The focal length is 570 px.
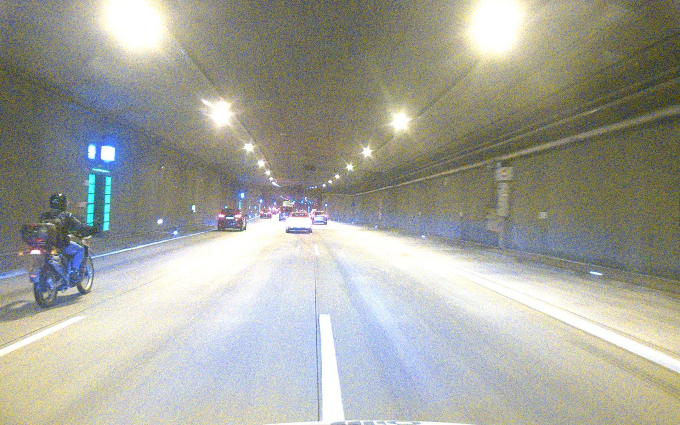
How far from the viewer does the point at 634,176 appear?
543 inches

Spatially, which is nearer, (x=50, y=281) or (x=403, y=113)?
(x=50, y=281)

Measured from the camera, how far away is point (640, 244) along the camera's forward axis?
1339cm

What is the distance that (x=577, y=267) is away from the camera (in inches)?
569

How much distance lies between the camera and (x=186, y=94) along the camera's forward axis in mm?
19168

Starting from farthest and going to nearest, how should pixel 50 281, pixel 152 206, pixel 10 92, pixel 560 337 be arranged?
pixel 152 206
pixel 10 92
pixel 50 281
pixel 560 337

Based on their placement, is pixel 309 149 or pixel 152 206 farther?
pixel 309 149

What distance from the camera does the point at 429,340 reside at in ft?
21.9

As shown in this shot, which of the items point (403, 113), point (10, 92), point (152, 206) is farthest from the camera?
point (152, 206)

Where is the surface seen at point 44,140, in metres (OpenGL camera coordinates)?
(-9.40, 2.03, -17.86)

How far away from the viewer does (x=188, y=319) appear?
799 centimetres

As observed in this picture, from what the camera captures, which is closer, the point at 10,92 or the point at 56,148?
the point at 10,92

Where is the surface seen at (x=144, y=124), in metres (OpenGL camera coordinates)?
(-9.19, 3.69, -26.12)

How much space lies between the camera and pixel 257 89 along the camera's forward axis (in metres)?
17.7

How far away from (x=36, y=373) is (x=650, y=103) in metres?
13.3

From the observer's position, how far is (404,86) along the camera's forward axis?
1643 centimetres

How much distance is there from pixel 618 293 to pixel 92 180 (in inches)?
734

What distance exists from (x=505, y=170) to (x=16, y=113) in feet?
55.0

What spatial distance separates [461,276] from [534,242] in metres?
7.37

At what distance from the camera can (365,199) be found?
69.2m

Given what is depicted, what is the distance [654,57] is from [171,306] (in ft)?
36.8

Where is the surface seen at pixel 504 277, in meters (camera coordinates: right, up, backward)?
(3.74, -1.53, -13.48)

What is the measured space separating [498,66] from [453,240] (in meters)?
14.6
